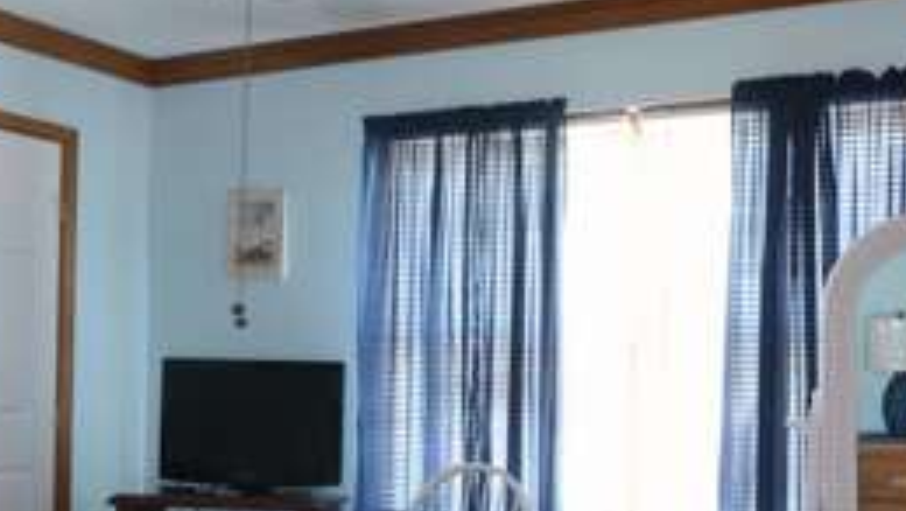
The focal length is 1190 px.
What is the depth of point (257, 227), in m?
4.66
